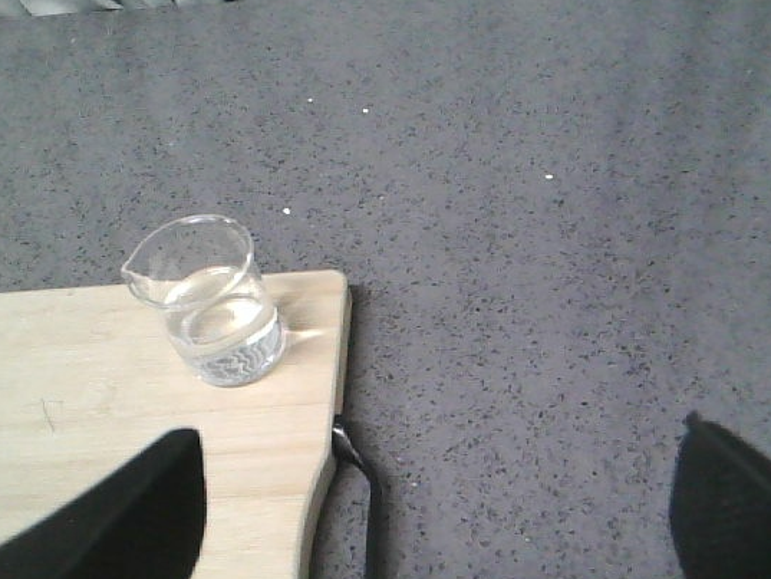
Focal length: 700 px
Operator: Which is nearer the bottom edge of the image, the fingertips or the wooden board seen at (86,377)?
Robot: the fingertips
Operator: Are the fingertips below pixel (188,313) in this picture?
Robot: yes
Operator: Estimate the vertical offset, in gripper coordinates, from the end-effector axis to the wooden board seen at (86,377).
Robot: down 0.080 m
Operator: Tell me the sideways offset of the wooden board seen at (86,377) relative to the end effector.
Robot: left 0.160 m
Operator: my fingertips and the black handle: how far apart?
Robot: 0.181 m
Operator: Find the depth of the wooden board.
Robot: 0.317 m
